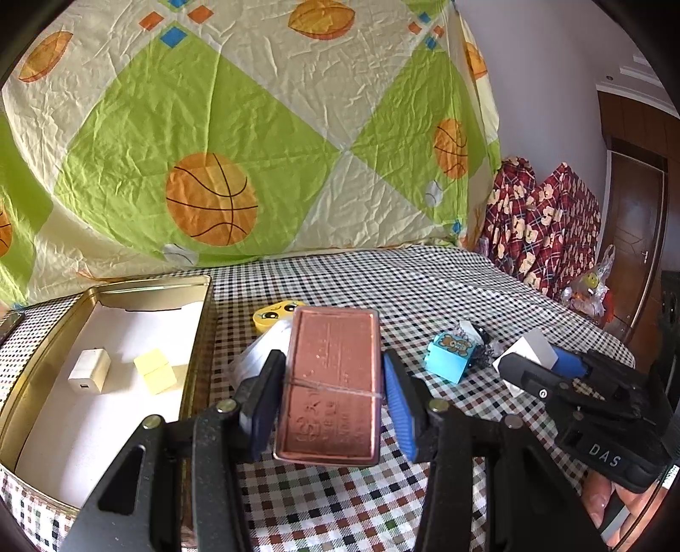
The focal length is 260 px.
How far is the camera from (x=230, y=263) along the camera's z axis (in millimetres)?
451

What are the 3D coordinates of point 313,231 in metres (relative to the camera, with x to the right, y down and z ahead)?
(-0.035, -0.110, 0.476)

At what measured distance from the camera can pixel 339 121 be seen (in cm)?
40.1

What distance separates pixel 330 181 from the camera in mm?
445

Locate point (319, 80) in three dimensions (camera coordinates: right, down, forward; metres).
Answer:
(-0.023, -0.371, 0.349)

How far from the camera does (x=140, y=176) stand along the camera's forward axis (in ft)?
0.96

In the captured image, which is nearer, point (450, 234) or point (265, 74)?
point (265, 74)

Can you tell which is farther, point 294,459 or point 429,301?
point 429,301

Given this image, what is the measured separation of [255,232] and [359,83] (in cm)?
35.4

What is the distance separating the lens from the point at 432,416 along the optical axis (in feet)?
0.24

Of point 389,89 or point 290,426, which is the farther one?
point 389,89

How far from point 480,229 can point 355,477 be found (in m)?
0.81

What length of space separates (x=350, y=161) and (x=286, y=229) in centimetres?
17.7

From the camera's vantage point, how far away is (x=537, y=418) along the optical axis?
0.537 feet

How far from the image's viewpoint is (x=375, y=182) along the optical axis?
0.48 meters

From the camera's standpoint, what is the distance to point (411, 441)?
68mm

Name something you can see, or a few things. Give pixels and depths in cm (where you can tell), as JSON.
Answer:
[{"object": "copper-pink metal tin", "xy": [329, 382], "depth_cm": 10.2}, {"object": "gold tin tray", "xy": [203, 324], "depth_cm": 21.9}, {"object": "yellow cube", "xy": [155, 370], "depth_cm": 17.3}, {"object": "white charger", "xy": [90, 370]}, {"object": "blue bear block", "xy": [449, 356], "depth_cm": 21.8}]

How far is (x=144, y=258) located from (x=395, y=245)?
0.52 metres
